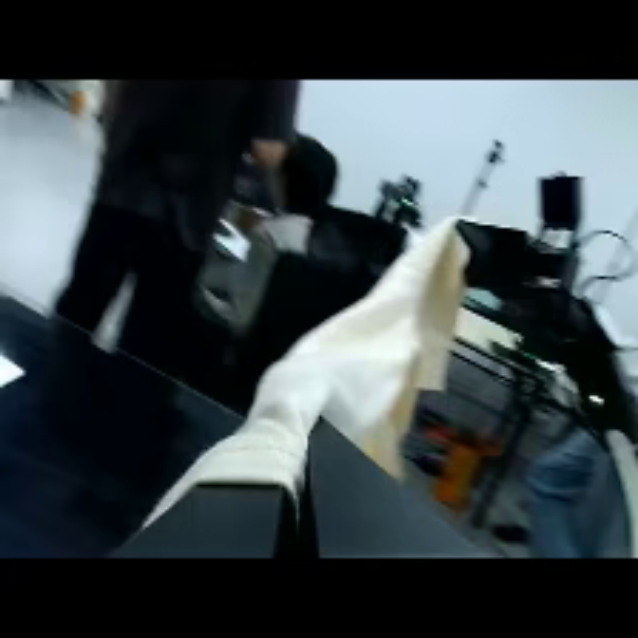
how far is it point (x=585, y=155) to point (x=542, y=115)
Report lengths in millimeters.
roughly 230 millimeters

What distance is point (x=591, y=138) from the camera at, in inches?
roughly 105.6 inches

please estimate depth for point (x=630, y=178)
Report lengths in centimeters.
roughly 266.8 centimeters

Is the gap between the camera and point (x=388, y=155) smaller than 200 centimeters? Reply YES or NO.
NO

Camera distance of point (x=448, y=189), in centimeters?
roughly 285.1 centimeters

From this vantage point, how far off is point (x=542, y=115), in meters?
roughly 2.709 meters

